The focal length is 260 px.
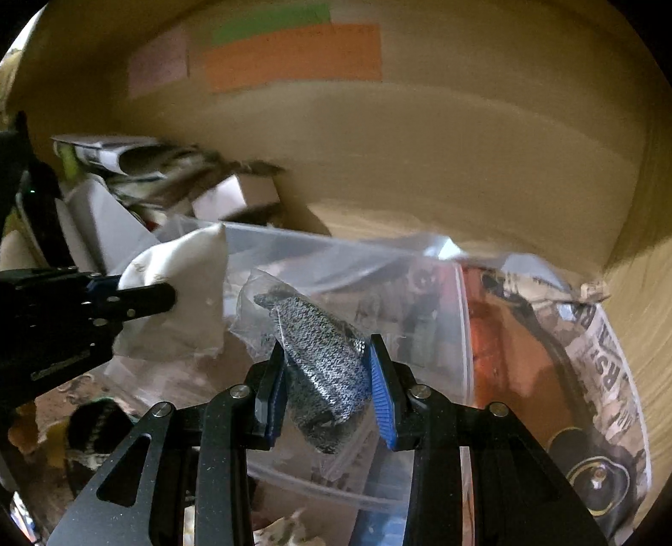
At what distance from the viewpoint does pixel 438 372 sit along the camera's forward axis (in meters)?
0.187

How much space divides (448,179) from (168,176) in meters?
0.282

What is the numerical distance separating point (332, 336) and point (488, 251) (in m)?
0.242

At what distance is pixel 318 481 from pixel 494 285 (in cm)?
27.6

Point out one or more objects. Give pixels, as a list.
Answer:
- green strip [271, 24]

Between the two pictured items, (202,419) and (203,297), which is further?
(203,297)

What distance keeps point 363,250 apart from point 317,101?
0.163 meters

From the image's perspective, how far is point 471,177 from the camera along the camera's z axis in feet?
0.725

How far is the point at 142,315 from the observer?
0.119 meters

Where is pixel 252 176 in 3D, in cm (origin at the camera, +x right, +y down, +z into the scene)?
(-8.7, -10.2, 25.2)

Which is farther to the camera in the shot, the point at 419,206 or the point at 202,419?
the point at 419,206

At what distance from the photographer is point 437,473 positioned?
43 mm

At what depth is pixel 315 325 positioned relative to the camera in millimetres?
102

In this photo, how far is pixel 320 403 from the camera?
9.7 centimetres

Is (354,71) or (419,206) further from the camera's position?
(419,206)

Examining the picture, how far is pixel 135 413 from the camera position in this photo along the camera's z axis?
0.459 ft

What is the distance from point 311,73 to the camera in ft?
0.666

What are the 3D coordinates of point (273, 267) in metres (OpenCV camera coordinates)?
(-0.060, -0.005, 0.247)
